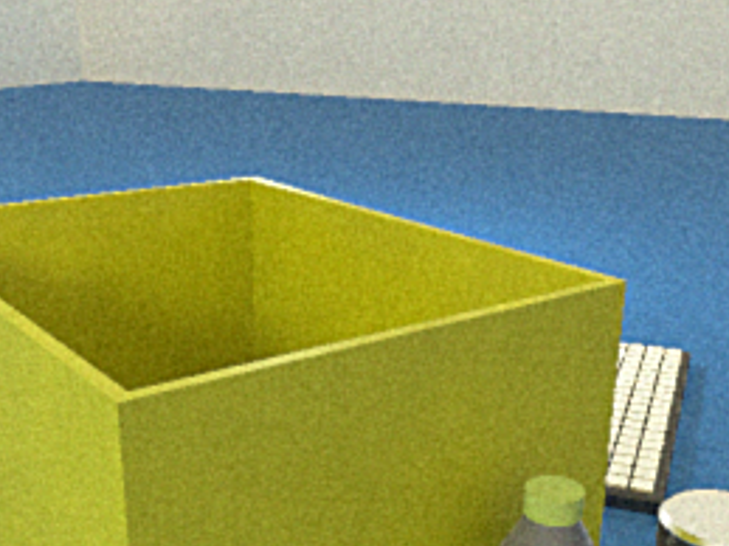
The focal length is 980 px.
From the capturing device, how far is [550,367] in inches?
20.51

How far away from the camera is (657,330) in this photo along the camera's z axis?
3.792 feet

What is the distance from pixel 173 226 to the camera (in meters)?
0.81

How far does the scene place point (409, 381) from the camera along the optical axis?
0.46 metres

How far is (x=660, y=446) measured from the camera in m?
0.81

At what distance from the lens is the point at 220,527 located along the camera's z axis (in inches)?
16.20

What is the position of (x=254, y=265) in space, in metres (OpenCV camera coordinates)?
(-0.096, -0.005, 0.859)

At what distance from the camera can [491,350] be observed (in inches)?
19.28

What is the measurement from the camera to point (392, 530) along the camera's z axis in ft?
1.56

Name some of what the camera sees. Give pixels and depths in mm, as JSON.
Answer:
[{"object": "can", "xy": [721, 541], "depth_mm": 626}]
